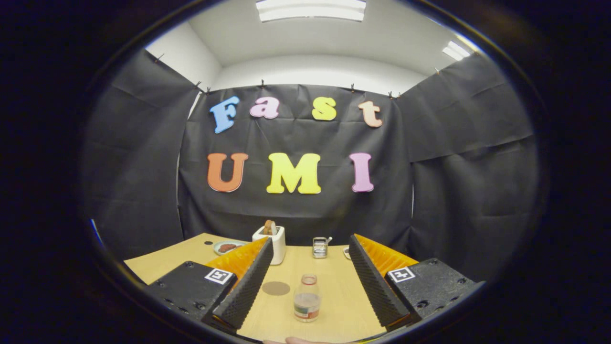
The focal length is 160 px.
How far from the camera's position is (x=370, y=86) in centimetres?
124.4

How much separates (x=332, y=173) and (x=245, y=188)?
1.896ft

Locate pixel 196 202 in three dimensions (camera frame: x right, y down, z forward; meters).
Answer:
(-0.818, 0.203, 0.897)

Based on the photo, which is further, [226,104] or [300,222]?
[226,104]

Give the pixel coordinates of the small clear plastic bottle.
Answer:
(307, 298)

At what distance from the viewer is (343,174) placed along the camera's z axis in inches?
39.54

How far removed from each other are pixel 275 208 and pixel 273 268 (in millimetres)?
455

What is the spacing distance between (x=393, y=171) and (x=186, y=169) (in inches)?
60.95

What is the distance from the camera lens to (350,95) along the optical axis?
1.165 metres

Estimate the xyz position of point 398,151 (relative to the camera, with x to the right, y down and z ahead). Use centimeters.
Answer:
(68.6, -23.1, 106.1)

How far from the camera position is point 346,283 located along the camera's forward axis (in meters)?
0.434

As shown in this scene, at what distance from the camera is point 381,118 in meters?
1.125

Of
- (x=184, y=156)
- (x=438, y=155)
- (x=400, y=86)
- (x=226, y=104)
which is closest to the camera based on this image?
(x=438, y=155)

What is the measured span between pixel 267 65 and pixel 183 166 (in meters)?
1.510

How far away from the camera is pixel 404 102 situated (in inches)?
41.92

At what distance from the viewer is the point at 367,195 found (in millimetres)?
998

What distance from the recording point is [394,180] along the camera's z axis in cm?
102.4

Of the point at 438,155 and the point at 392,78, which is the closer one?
the point at 438,155
